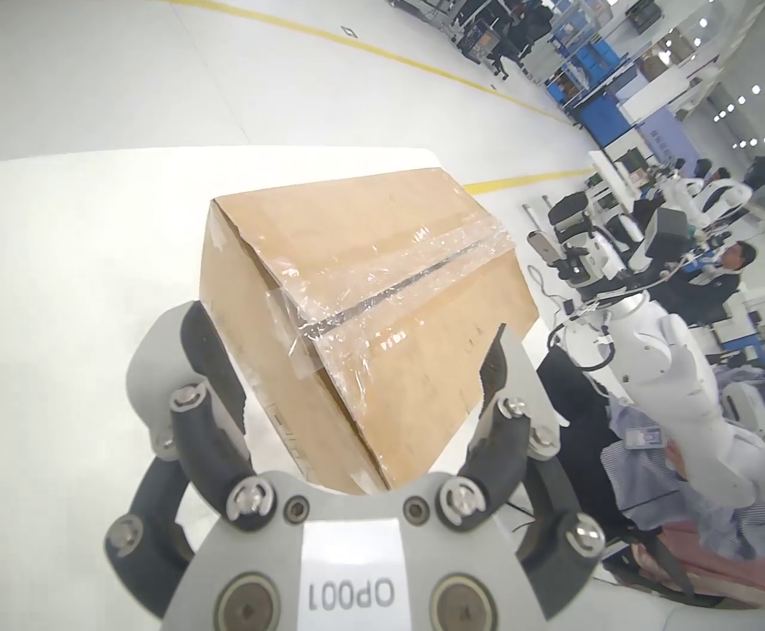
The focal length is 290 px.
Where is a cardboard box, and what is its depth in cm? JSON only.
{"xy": [362, 301], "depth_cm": 20.0}
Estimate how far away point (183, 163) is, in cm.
36.9
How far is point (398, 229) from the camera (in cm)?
26.0
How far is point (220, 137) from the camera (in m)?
1.18
